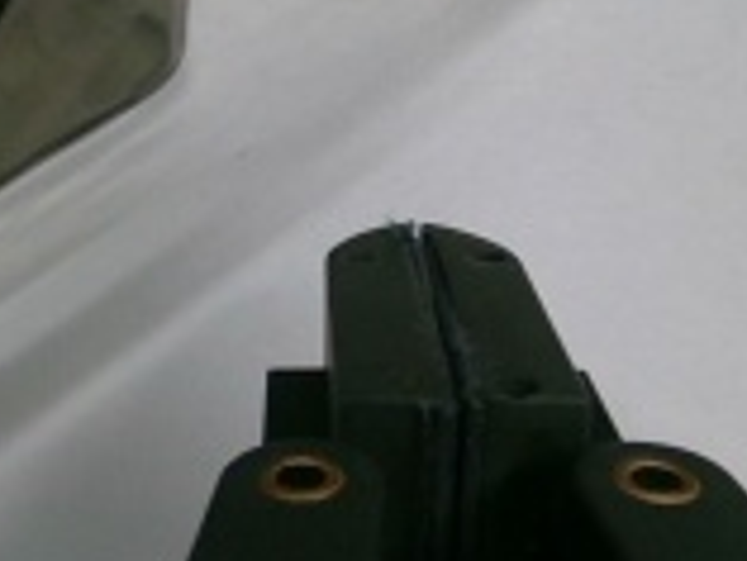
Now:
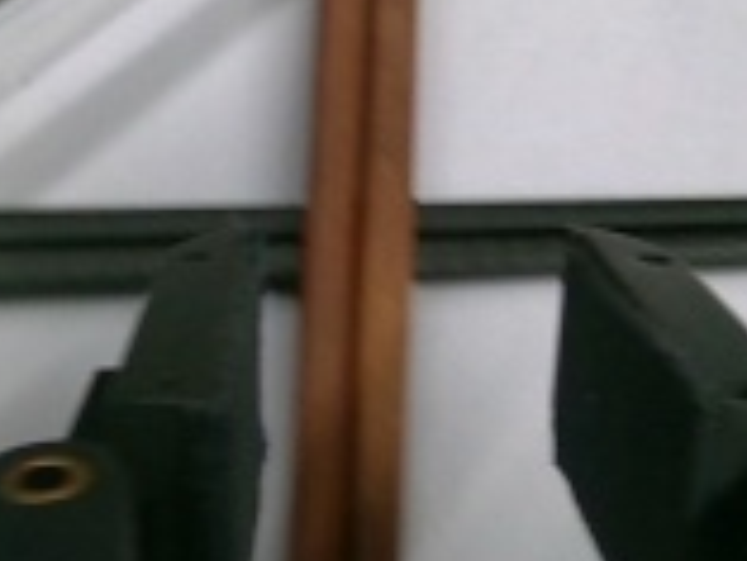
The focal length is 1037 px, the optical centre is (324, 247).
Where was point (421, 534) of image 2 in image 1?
out of view
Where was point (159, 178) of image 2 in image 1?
out of view
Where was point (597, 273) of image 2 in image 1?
on the gripper
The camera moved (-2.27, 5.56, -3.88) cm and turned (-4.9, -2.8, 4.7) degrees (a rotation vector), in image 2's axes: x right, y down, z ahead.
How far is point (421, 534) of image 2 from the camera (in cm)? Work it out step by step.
Match in image 1: out of view, so can't triangulate
Depth ≈ 13.5 cm
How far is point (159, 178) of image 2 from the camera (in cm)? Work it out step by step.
Match in image 1: out of view, so can't triangulate
Depth ≈ 15.8 cm
